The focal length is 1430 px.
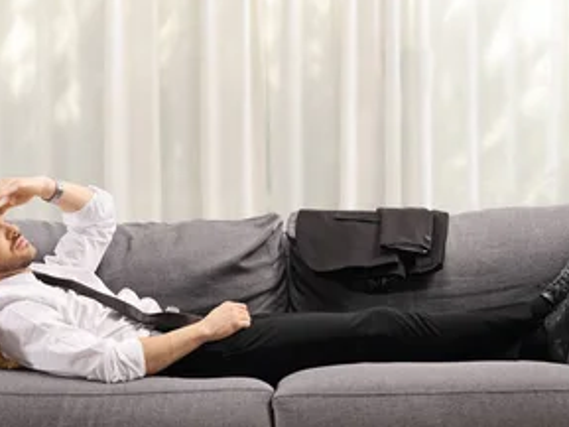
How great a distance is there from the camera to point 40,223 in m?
4.50

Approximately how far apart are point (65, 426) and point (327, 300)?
1.00 m

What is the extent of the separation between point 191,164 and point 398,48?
0.92 metres

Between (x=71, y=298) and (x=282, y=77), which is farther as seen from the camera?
(x=282, y=77)

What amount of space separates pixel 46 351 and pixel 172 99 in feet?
6.59

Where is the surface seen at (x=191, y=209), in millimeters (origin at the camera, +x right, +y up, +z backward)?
(-365, 15, -5643)

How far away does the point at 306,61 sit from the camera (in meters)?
5.64

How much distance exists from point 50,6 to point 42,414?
235 cm

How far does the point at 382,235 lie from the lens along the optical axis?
14.2 ft

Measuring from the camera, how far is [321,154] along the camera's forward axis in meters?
5.63

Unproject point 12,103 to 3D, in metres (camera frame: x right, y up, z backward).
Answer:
(-1.06, 0.43, -5.62)

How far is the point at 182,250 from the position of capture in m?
4.40

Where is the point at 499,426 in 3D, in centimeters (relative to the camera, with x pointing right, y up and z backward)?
(55, -54, -364)

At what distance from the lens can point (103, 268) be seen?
172 inches

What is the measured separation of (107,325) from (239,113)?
1.68 m

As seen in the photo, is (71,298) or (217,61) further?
(217,61)

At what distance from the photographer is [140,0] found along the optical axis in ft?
18.3

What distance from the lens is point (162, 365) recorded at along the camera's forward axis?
12.7 ft

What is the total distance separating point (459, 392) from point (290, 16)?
7.47 ft

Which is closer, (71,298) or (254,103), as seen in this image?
(71,298)

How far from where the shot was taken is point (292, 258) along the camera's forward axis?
445 centimetres
